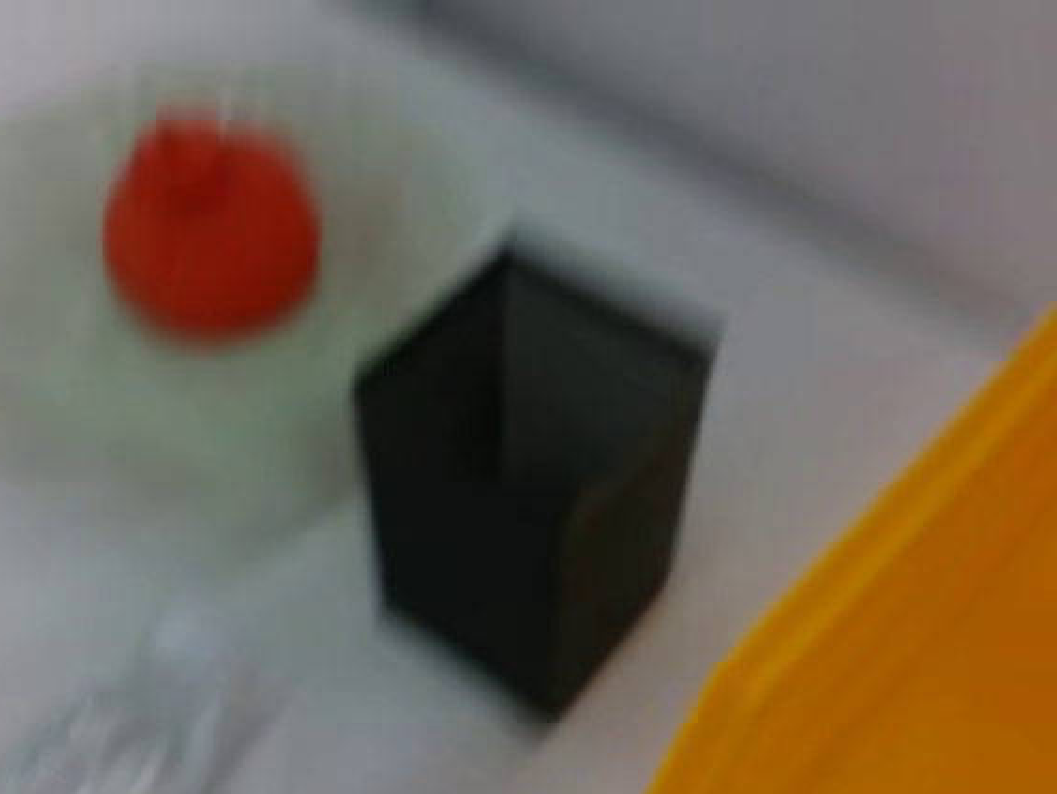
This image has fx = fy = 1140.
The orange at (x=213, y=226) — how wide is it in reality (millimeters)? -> 82 mm.
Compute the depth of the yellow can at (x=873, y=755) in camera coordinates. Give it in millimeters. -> 346 mm.
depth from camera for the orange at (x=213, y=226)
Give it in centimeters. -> 43.3 cm.
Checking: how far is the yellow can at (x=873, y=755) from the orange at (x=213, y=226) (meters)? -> 0.294 m.
